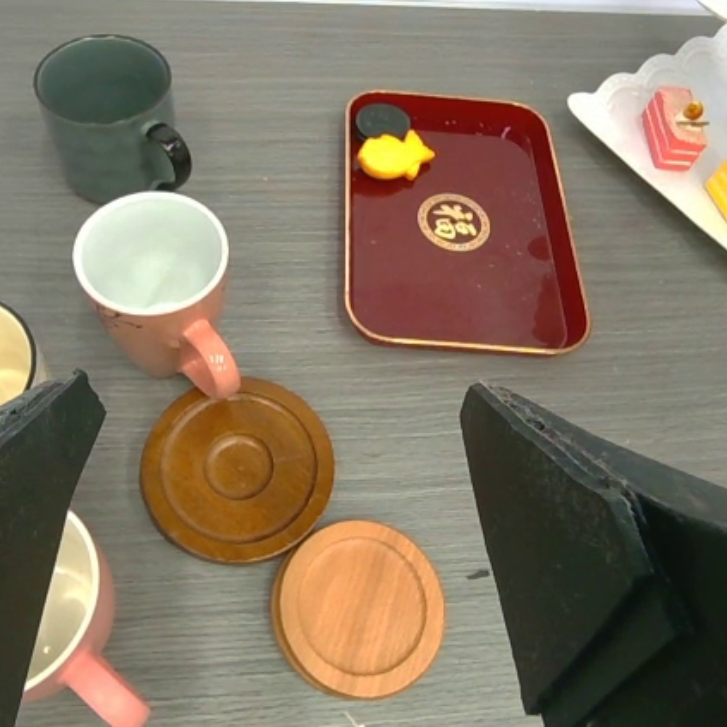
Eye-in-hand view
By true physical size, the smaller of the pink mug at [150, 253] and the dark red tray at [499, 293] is the pink mug.
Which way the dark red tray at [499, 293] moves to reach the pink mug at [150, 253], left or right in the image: left.
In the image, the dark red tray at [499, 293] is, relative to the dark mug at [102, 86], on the right.
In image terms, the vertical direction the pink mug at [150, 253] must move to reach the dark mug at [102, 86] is up.
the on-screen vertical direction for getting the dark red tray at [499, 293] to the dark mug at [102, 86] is up
